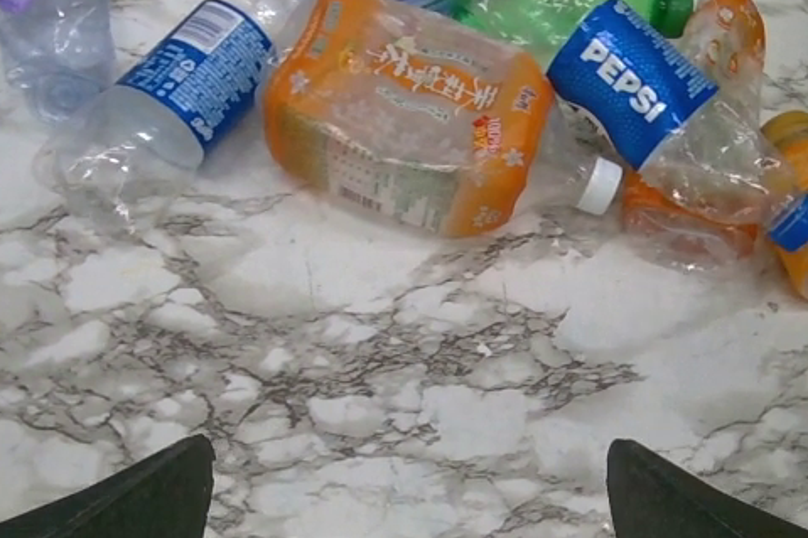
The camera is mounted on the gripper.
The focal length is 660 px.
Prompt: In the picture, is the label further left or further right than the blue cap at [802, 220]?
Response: left

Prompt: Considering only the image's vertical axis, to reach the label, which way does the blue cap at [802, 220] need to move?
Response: up

